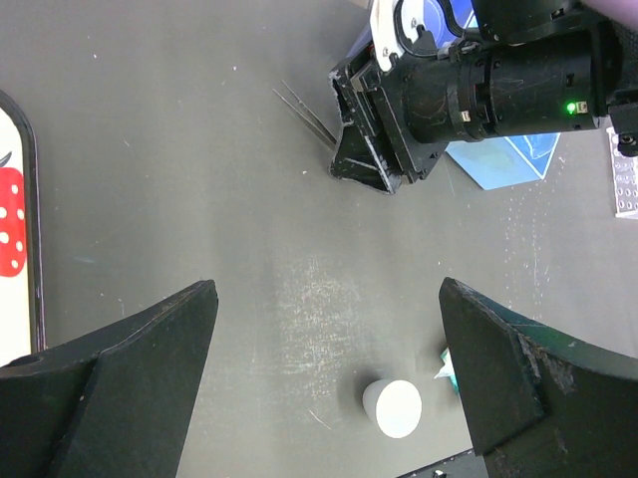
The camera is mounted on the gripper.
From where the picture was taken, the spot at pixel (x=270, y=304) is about 12.8 inches away.
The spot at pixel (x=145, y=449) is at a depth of 3.7 inches.
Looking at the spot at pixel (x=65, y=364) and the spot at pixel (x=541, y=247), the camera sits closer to the spot at pixel (x=65, y=364).
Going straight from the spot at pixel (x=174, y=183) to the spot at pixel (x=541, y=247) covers 16.7 inches.
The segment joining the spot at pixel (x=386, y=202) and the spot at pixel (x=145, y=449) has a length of 12.7 inches.
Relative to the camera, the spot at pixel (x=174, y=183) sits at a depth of 11.9 inches.
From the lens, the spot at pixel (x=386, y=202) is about 15.2 inches away.
